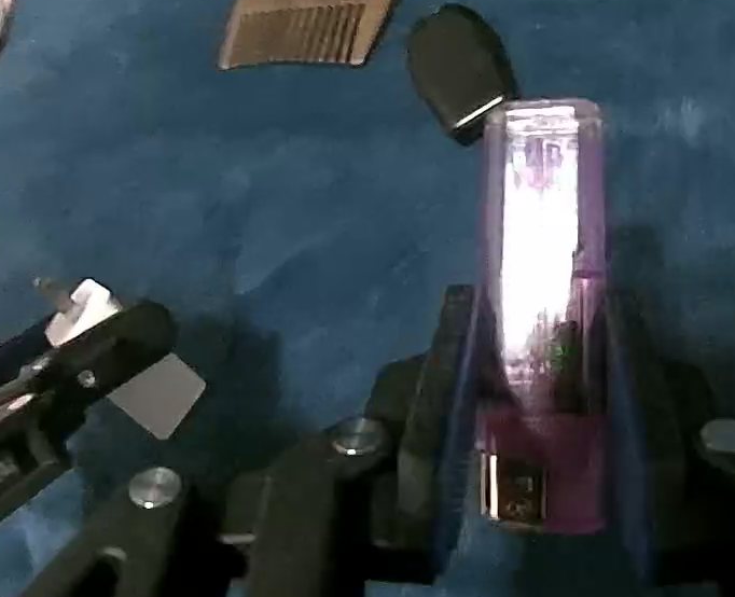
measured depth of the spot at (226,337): 0.281 m
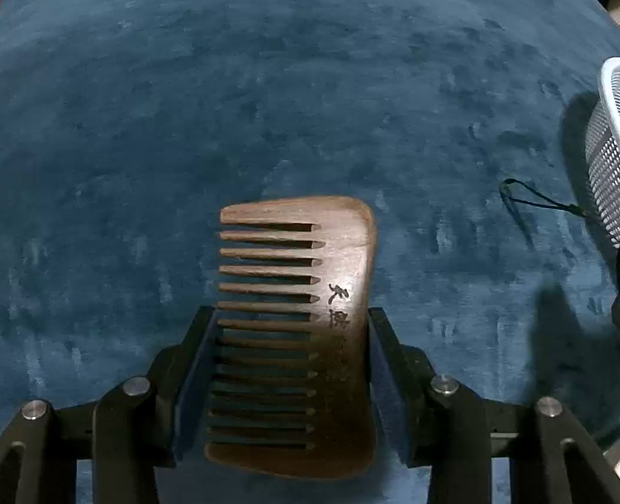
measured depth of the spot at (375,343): 0.103 m
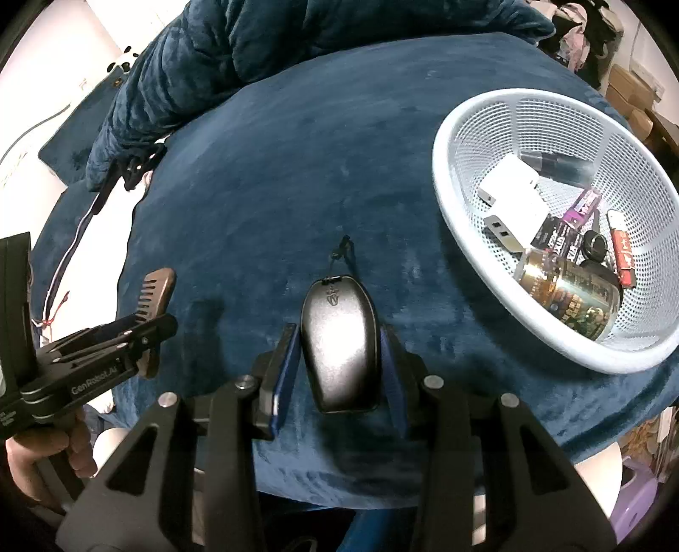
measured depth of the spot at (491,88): 0.284 m
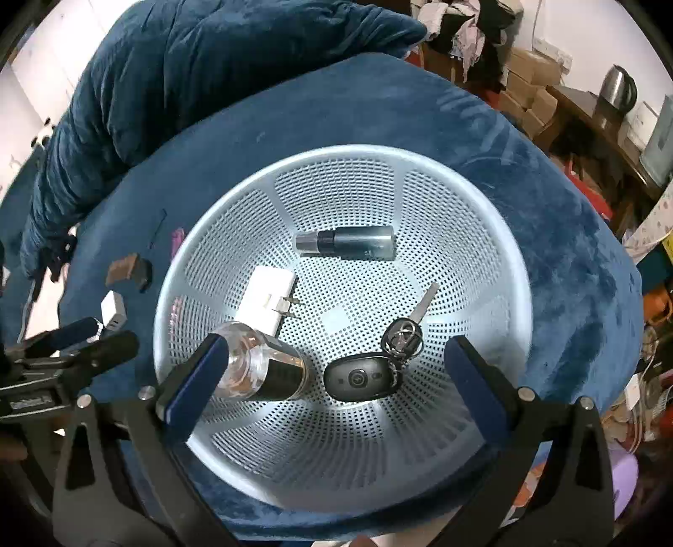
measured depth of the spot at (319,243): 0.232 m
